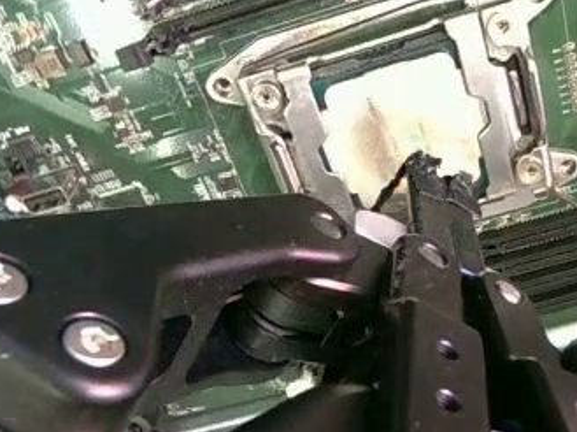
From the look of it, the surface at <502, 287> is 12.4 cm from the camera.
Between the surface at <393, 215> and the surface at <476, 290>, the greater distance from the camera belongs to the surface at <393, 215>.
Measured from the camera, the surface at <30, 283> is 7.6 cm away.
From where the picture was taken, the surface at <527, 425> is about 9.1 cm away.
A string stretched from the surface at <393, 215> to the surface at <476, 290> would measure 3.3 cm.
The distance from the camera to the surface at <78, 158> is 22.6 cm.
